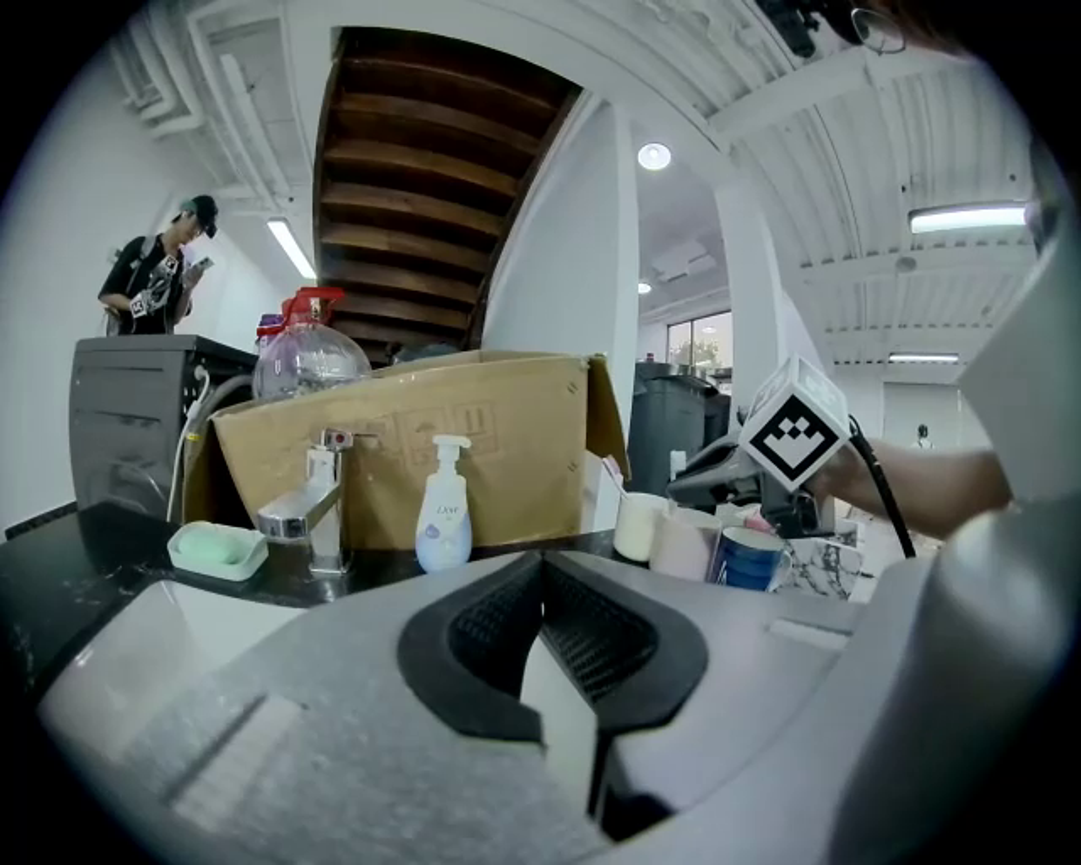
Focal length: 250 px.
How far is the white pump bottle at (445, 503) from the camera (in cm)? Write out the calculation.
True size ≈ 5.3 cm
Opposite edges: (421, 503), (467, 503)
Size in pixels = 467 - 421 = 46 px
Distance = focal length × true size / size in pixels = 250 × 5.3 / 46 = 28.8 cm
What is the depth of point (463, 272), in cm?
164.7
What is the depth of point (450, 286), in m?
1.711
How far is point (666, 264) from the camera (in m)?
2.960
